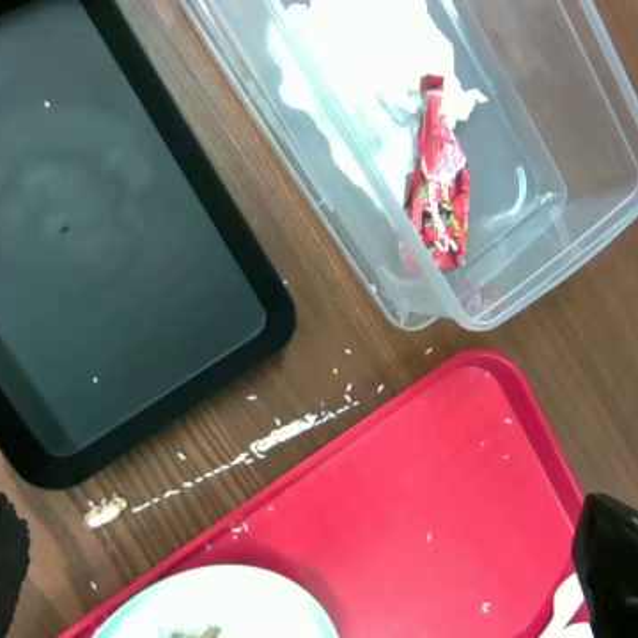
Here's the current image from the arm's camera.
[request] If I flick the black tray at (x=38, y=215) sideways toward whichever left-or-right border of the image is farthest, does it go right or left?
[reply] Right.
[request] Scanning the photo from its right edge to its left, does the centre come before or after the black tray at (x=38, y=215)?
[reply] Before.
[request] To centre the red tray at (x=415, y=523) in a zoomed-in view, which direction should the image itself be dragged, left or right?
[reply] Left.
